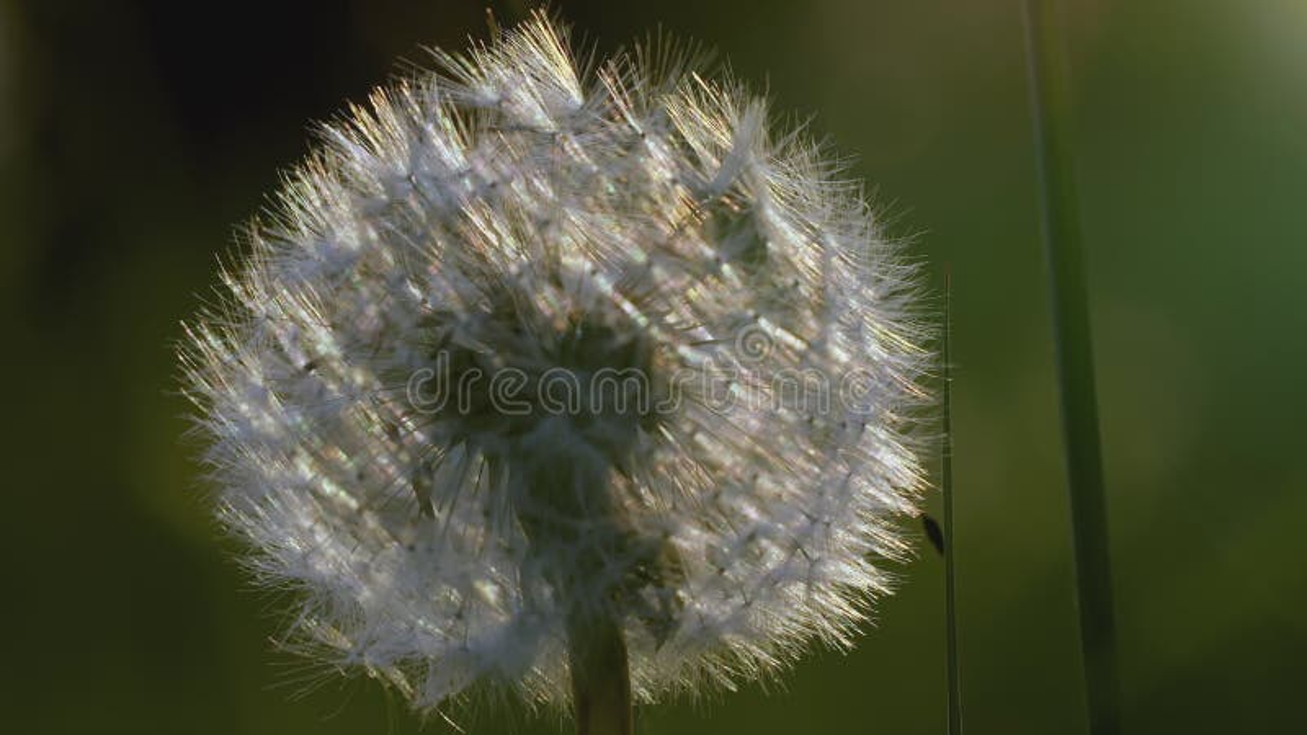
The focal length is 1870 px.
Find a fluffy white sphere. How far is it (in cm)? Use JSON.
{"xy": [562, 378], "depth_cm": 11.0}
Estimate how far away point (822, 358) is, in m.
0.116
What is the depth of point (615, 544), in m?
0.110
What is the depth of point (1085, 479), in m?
0.093
